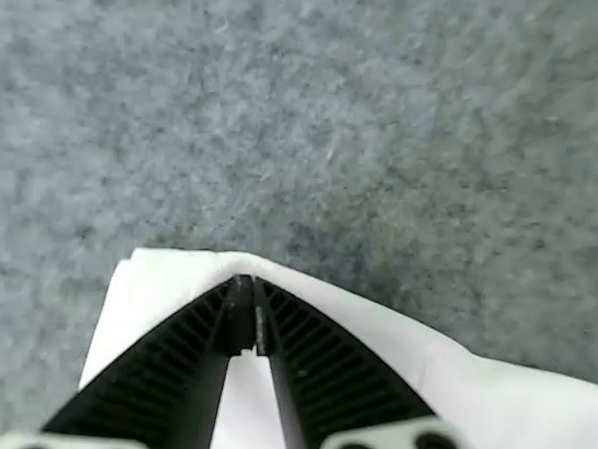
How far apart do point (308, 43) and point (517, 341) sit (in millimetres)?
95

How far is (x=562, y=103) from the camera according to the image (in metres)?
0.120

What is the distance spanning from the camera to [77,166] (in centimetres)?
10.9

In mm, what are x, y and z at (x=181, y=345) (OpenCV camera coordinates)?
(-24, 24, 100)

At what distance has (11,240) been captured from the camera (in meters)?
0.112

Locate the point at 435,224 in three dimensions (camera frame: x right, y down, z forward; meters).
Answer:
(0.033, 0.000, 0.125)

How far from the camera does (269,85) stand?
0.109m

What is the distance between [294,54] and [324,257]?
0.049 metres

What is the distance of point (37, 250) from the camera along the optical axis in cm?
11.3

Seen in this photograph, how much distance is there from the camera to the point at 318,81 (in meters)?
0.109

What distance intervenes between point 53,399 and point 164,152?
7.2cm

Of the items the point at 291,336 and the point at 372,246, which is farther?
the point at 372,246

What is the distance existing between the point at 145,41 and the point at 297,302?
6.6 centimetres

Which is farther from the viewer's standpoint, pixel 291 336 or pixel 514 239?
pixel 514 239

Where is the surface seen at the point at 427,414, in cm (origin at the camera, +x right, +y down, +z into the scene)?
(2.1, 3.1, 8.3)

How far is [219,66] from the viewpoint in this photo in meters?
0.106

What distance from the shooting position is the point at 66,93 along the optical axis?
0.340 ft

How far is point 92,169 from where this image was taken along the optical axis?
0.110m

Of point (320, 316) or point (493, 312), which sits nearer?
point (320, 316)

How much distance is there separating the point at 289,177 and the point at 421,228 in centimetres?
3.6

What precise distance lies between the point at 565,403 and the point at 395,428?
0.281ft
